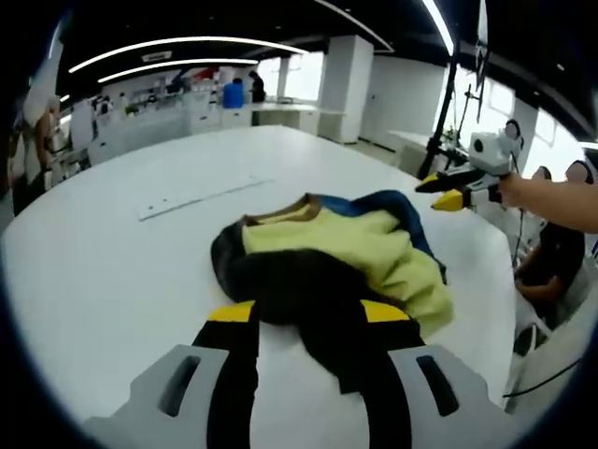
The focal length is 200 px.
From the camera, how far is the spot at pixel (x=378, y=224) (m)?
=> 0.246 m.
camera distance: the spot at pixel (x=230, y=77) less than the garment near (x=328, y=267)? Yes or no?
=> No.
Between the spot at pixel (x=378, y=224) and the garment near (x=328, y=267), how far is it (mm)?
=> 115 mm.
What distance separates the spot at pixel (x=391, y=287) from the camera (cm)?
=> 17.6 cm.
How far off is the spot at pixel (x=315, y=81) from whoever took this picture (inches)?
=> 165.5 in.
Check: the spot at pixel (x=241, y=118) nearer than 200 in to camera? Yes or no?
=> Yes.
